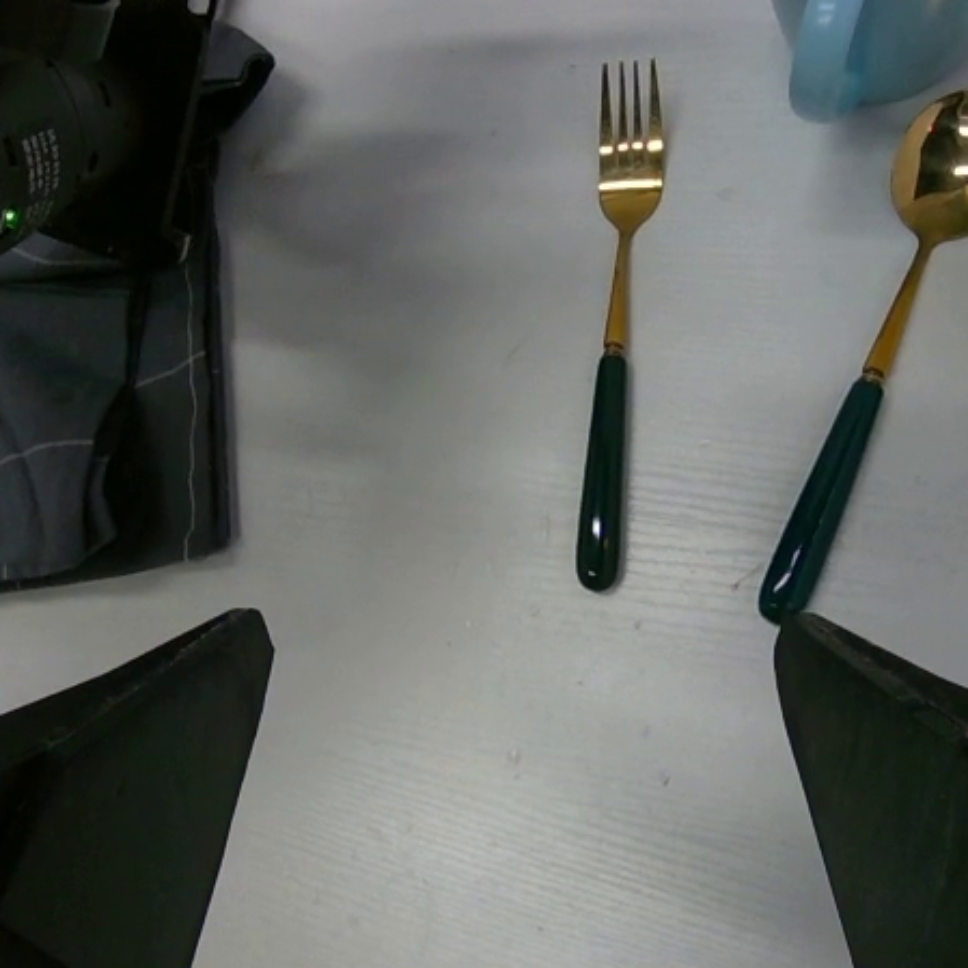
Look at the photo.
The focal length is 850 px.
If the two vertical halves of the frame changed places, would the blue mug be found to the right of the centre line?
no
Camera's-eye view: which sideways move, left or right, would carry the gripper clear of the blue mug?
left
